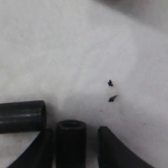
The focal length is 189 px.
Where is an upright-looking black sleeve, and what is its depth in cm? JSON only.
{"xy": [70, 150], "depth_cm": 10.4}
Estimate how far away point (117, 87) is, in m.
0.117
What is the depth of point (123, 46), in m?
0.116
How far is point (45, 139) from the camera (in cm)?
10.1
